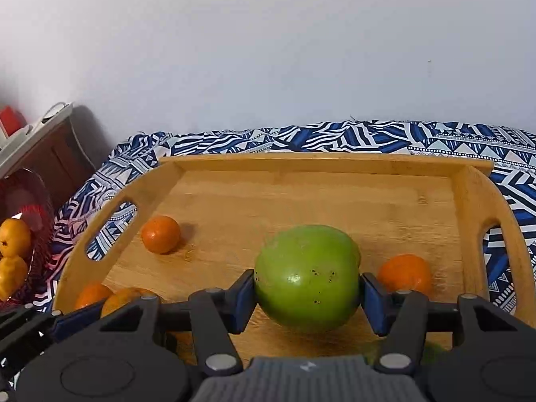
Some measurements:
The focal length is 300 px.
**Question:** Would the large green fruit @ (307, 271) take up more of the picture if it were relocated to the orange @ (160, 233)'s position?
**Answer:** no

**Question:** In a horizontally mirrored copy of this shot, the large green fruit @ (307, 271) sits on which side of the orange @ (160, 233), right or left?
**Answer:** left

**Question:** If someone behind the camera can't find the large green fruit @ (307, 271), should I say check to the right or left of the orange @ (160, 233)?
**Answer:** right

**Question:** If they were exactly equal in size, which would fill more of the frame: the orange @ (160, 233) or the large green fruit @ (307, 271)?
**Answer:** the large green fruit

